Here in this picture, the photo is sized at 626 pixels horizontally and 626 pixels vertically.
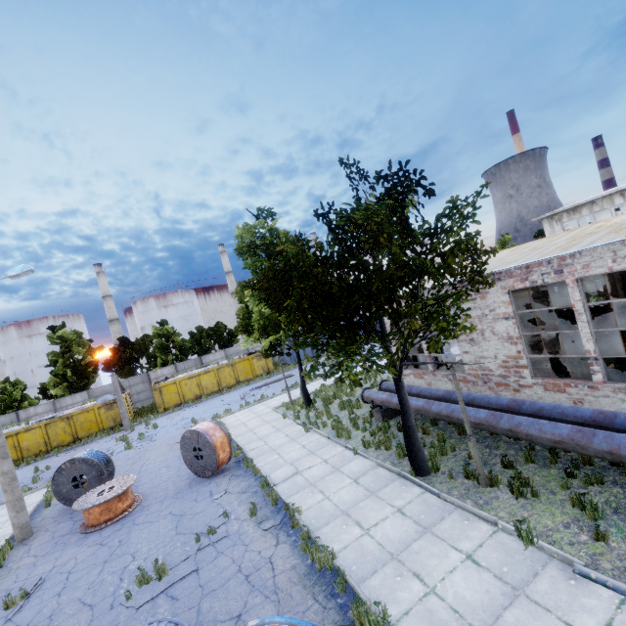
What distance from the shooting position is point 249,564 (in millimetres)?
7395

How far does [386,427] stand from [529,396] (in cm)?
508

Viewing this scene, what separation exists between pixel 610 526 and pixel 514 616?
2.74m

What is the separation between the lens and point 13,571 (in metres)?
9.87

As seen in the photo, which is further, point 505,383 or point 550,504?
point 505,383

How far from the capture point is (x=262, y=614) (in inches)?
237

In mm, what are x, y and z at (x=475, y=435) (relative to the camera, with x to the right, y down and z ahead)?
(5345, 4029, 10273)

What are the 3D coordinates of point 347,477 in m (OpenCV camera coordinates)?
(1.10, 5.21, 9.90)

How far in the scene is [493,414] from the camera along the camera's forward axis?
8.66 m

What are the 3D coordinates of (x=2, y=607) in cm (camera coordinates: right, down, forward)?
(-823, 782, 830)

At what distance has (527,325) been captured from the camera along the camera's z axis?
21969 millimetres

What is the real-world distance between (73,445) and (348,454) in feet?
82.2

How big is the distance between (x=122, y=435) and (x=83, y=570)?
15.6m

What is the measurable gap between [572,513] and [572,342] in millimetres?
13366

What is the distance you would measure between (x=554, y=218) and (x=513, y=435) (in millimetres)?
28146

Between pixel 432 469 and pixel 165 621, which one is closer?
pixel 165 621

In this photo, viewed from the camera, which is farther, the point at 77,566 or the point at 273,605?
the point at 77,566

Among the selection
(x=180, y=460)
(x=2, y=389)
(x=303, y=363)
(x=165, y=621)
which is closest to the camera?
(x=165, y=621)

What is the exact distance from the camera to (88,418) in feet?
87.8

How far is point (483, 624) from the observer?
4836 mm

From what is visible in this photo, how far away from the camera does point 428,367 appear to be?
1474 cm

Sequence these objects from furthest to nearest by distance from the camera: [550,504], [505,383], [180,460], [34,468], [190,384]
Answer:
1. [190,384]
2. [34,468]
3. [180,460]
4. [505,383]
5. [550,504]

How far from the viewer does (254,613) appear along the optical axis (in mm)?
6094
